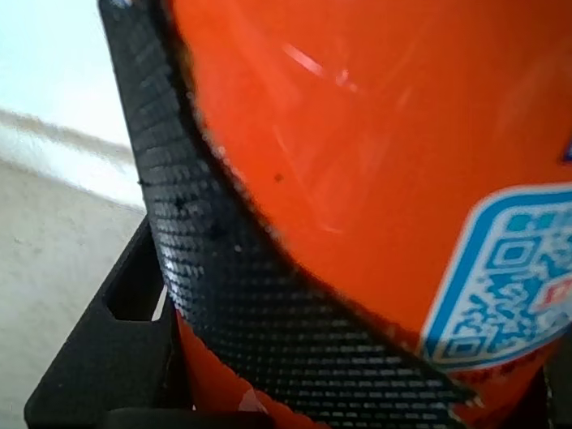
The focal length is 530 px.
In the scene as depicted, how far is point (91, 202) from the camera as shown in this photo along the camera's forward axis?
344mm

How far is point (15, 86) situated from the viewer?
0.977 ft

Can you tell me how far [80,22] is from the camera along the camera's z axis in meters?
0.236

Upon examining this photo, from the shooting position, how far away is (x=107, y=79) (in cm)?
26.3

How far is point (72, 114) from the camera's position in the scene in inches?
11.79

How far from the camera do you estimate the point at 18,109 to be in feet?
1.048

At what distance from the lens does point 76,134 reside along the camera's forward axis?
314 millimetres
